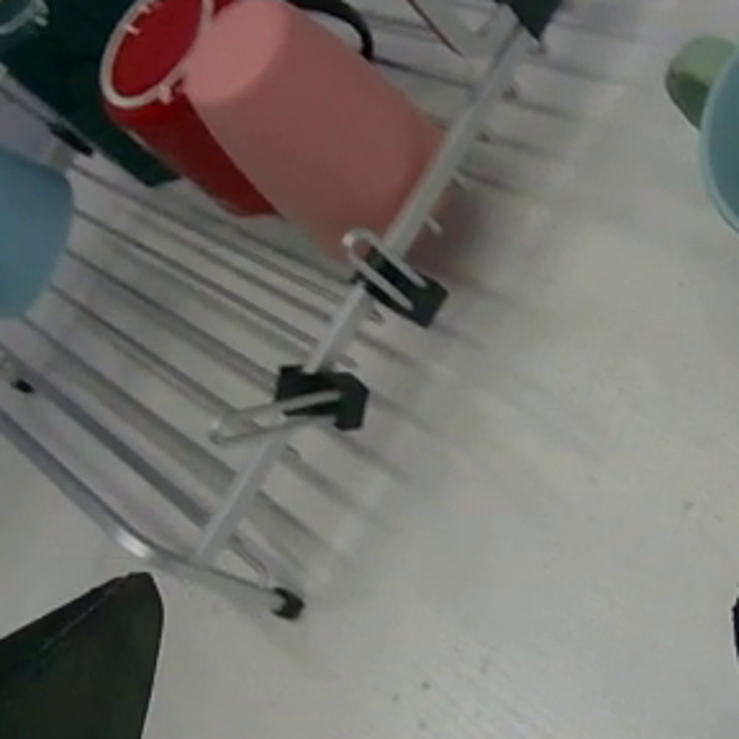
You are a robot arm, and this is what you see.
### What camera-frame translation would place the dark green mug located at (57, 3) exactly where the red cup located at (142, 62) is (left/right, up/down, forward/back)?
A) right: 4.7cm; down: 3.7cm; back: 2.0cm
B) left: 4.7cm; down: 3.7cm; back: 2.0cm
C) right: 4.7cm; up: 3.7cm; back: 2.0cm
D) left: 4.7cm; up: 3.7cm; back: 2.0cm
A

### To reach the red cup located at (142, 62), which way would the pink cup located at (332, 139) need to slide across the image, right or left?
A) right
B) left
B

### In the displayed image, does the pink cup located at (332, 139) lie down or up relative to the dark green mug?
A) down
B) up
A

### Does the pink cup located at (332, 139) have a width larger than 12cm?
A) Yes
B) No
B

